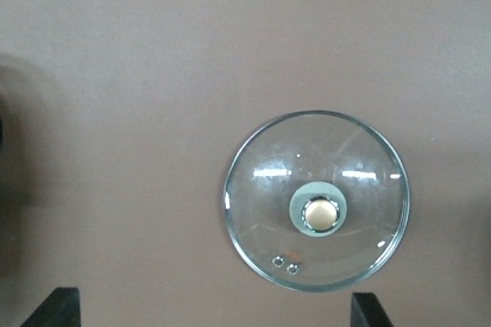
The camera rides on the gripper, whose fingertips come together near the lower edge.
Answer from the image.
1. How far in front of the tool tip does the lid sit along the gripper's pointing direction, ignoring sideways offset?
14.9 in
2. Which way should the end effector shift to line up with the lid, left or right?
right
